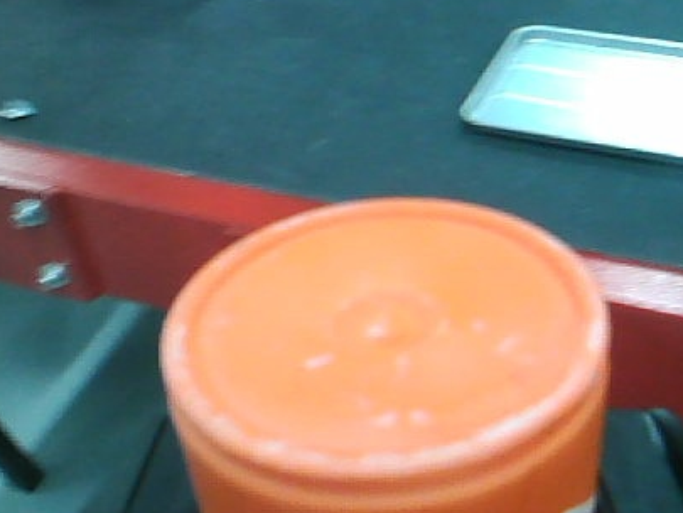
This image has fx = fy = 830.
1. Guess how far the tray located at column 666, row 102 is from the lens.
Approximately 20.8in.
2. quick q: pixel column 668, row 247 farther from cam than the capacitor located at column 388, row 373?
Yes.
3. Estimate the distance between the camera and the conveyor located at column 280, row 53.
Approximately 25.2in.
4. Guess how far pixel column 525, row 115 is from the lens.
Approximately 20.9in.
